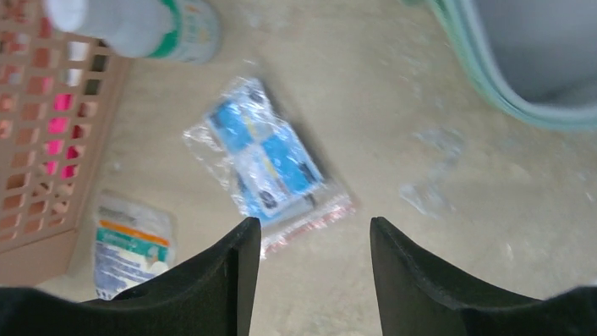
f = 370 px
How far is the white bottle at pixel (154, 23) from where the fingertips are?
approx 157 mm
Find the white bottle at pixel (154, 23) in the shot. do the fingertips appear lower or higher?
lower
